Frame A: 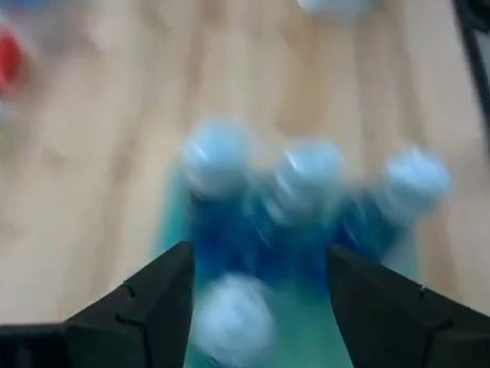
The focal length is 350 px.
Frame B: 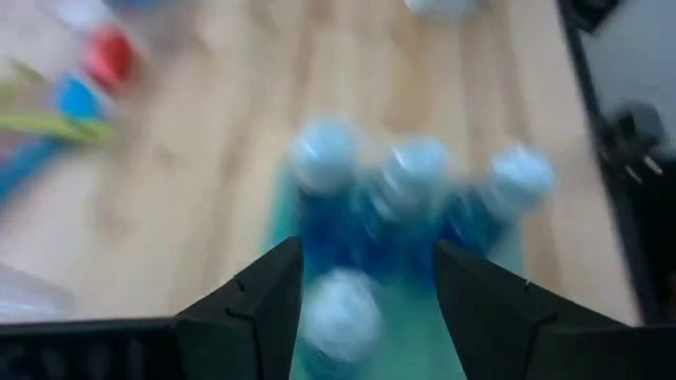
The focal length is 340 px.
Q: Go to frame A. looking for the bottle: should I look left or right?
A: Right.
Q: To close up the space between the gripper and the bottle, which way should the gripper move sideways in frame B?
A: Right.
